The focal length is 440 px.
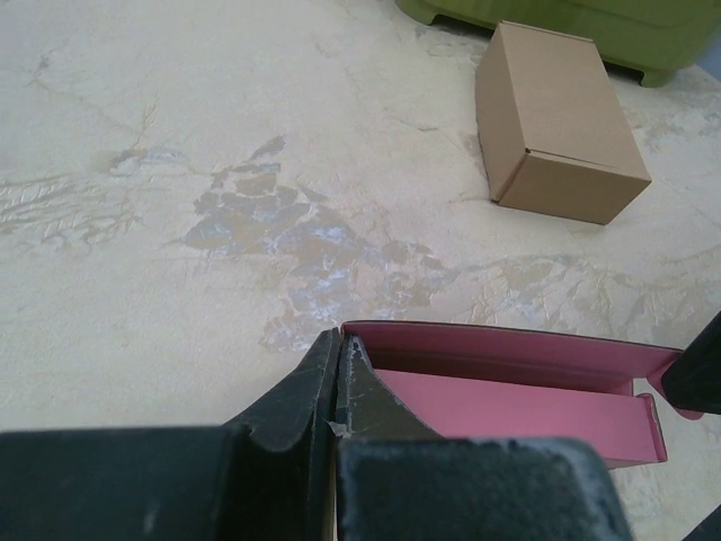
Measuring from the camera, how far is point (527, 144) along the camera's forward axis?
293 millimetres

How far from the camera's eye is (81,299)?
235 mm

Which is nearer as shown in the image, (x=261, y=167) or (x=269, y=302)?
(x=269, y=302)

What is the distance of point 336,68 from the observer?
393 mm

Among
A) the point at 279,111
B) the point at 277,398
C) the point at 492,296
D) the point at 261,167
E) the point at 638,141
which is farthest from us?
the point at 638,141

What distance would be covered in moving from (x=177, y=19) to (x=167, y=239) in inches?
9.85

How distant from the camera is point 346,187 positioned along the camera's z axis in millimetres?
313

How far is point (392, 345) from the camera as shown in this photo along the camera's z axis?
15.6 centimetres

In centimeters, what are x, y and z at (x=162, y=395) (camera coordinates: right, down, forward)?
(-10.1, 6.0, 21.5)

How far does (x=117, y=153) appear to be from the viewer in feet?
0.967

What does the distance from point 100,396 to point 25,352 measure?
0.150ft

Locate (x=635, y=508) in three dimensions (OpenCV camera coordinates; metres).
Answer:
(0.139, 0.122, 0.225)

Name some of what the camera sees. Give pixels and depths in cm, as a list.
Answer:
- brown box [558,118]: 31.7 cm

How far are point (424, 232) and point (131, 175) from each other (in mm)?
199

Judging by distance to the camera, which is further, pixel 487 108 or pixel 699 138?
pixel 699 138

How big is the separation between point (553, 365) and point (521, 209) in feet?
0.604

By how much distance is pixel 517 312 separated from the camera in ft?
0.918

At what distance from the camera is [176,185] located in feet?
0.948
